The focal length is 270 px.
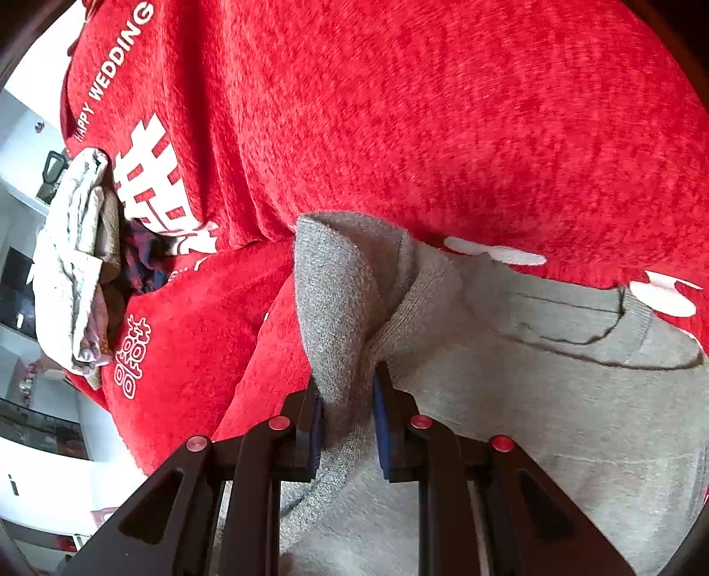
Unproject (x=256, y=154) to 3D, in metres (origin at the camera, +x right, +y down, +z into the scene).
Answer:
(-0.086, -0.140, 0.220)

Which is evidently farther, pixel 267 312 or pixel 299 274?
pixel 267 312

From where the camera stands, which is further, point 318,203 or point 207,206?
point 207,206

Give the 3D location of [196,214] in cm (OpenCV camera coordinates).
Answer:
(-21.4, -12.4, 32.9)

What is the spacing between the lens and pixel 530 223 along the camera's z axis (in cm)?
15.1

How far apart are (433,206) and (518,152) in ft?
0.26

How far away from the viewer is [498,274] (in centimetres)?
20.3

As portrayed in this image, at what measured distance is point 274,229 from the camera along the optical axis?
341 millimetres

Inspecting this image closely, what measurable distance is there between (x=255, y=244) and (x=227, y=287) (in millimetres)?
77

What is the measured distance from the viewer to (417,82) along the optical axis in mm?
104

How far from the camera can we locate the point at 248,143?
0.21 meters

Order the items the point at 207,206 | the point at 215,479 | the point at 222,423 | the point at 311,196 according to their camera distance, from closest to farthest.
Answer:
the point at 215,479, the point at 311,196, the point at 222,423, the point at 207,206

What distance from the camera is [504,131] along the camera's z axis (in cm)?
10.3

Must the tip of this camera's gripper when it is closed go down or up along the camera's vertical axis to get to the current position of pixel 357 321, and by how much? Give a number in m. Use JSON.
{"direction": "up", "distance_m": 0.029}

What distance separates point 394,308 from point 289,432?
0.282 ft

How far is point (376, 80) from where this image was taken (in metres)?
0.11

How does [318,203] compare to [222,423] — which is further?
[222,423]

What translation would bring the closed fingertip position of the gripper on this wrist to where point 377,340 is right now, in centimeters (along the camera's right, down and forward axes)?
(1.3, -1.8, 0.3)

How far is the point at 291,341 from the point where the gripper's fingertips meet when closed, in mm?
160

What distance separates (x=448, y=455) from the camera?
0.06 m

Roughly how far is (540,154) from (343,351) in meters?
0.14

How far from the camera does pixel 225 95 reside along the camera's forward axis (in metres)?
0.19

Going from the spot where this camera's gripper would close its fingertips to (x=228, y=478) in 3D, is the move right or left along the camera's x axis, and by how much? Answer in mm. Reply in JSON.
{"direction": "left", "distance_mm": 37}

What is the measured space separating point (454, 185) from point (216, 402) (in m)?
0.35

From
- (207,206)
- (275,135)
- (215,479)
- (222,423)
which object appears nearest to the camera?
(215,479)

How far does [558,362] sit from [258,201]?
33.1 cm

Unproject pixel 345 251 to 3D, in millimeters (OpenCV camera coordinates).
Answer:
(-1, -20, 106)
